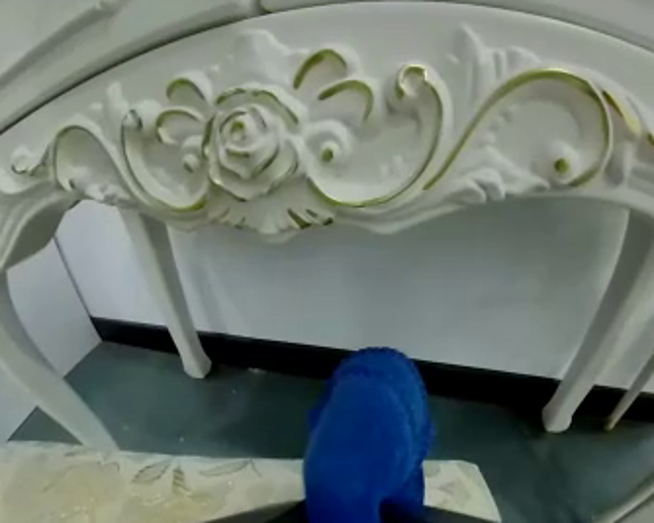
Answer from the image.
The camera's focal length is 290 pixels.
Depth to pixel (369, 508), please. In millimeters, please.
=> Approx. 68 mm
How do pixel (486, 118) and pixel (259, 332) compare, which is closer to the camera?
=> Pixel (486, 118)
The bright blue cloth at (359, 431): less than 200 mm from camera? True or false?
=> True
